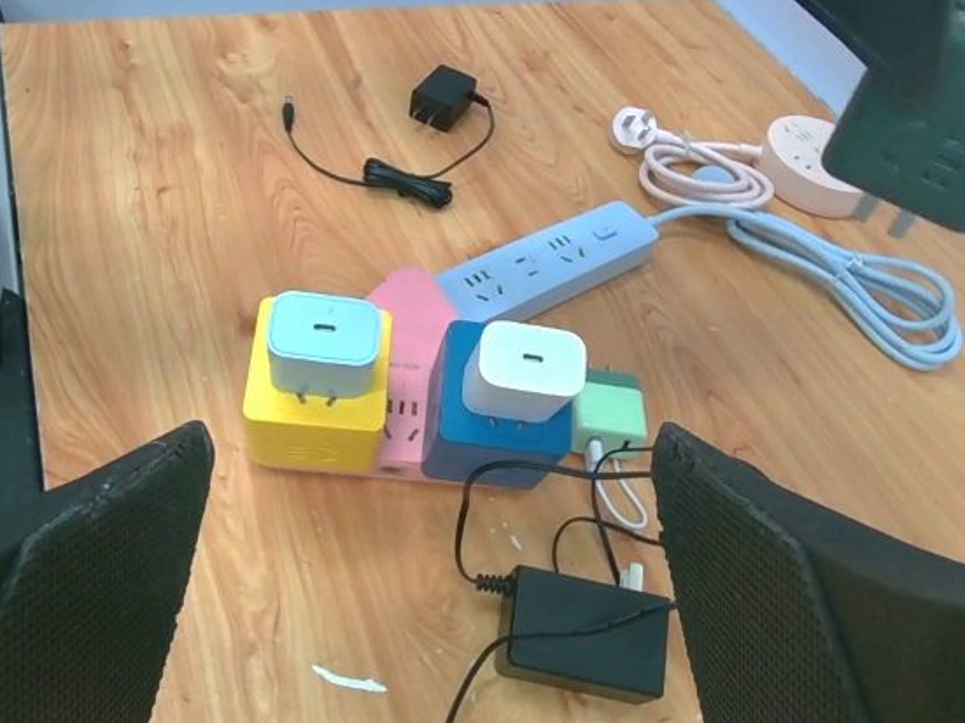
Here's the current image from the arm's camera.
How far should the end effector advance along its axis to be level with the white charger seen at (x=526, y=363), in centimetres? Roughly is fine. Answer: 10 centimetres
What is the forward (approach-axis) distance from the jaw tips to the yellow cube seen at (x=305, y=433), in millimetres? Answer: 95 millimetres
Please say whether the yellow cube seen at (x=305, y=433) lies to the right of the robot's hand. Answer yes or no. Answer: no
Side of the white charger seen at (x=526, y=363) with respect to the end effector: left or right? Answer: right
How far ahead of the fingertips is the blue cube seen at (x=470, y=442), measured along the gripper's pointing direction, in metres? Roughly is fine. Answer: 0.09 metres
